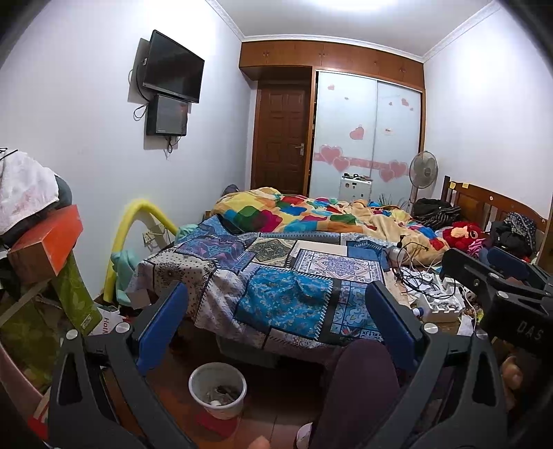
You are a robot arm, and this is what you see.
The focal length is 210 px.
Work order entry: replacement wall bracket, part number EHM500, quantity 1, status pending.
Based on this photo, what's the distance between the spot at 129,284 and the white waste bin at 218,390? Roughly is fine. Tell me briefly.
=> Roughly 0.51 m in a straight line.
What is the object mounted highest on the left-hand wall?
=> It is a flat-screen television or monitor with a black frame.
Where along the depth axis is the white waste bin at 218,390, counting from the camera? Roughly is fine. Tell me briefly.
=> Looks like 0.59 m.
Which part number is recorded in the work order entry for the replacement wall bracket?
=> The recorded part number is EHM500.
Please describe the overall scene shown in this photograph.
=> The photograph shows a cluttered bedroom with white walls, in which a bed is covered with colourful patterned fabrics. A wooden door and a wardrobe with pale, heart-decorated doors stand at the back, and assorted belongings and cables are gathered along the right side. Dark mechanical arms with blue parts extend into the foreground.
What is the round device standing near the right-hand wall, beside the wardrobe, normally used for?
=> Circulating air to cool a room
